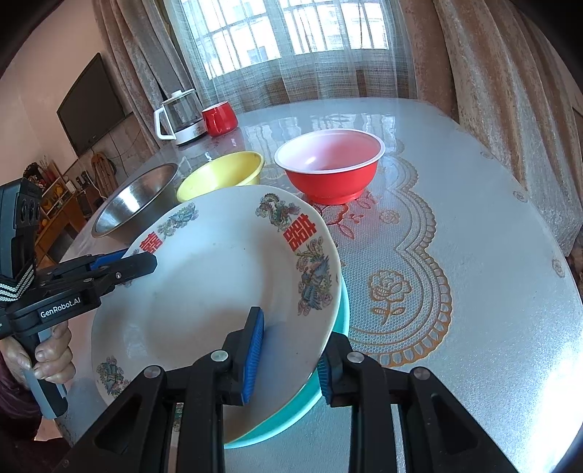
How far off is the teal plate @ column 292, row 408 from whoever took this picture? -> About 102 mm
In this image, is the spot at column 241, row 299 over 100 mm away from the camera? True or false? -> True
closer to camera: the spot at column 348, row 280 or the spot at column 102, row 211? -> The spot at column 348, row 280
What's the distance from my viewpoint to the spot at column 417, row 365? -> About 110 mm
